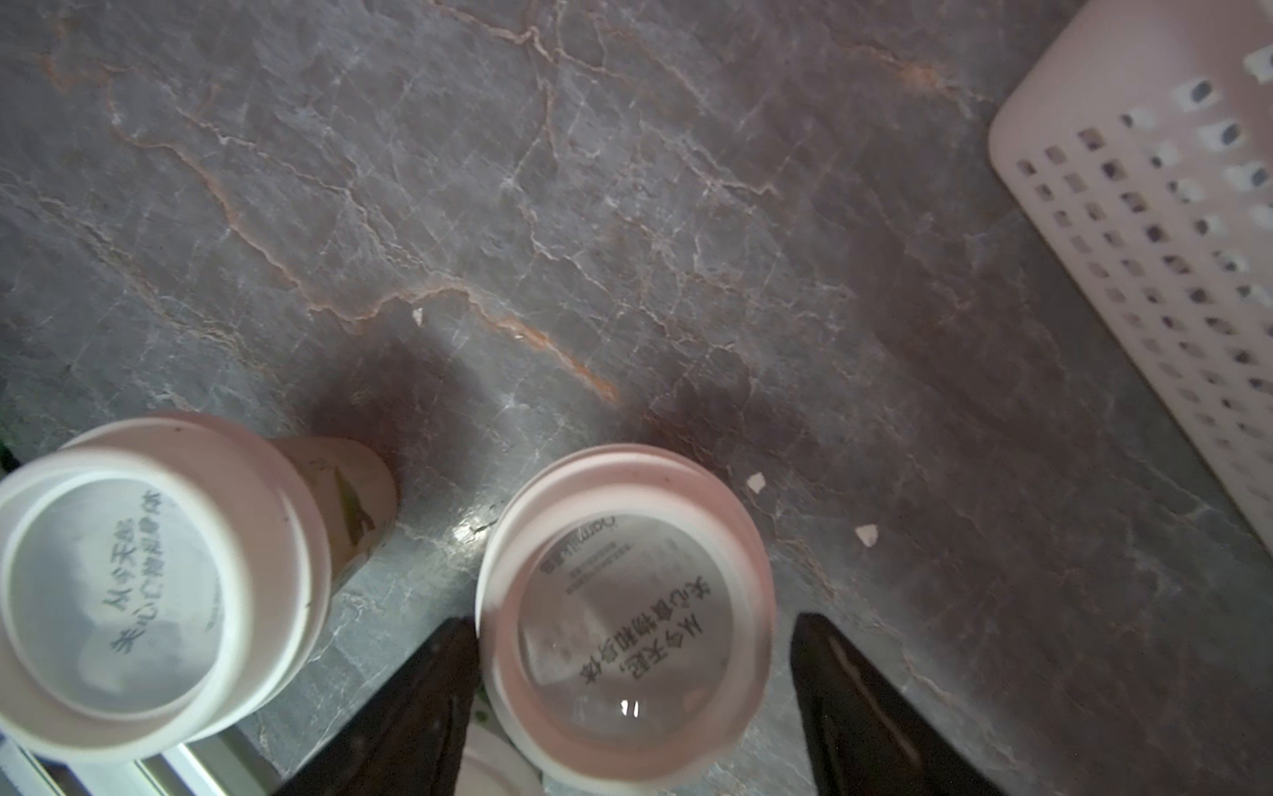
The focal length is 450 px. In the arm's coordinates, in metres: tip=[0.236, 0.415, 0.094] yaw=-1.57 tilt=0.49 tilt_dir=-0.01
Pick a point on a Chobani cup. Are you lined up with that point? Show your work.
Chobani cup: at (170, 534)
Spot straight below the gripper: (630, 638)
Gap right in the image: about -0.109 m
Gap up in the image: about 0.018 m
Image right, in the arm's axes = (cos(yaw), sin(yaw)) = (cos(-1.57), sin(-1.57)) = (0.001, -1.000)
Image up, in the arm's axes = (-sin(yaw), cos(yaw)) = (1.000, 0.001)
Move = gap right * image right + gap up * image up = -0.109 * (0.001, -1.000) + 0.018 * (1.000, 0.001) = (0.018, 0.109) m
New position = tip + move = (0.236, 0.415) + (0.018, 0.109) = (0.254, 0.524) m
Distance to move = sqrt(0.018^2 + 0.109^2) = 0.110 m
Lined up (within 0.02 m)? 0.110 >= 0.02, so no
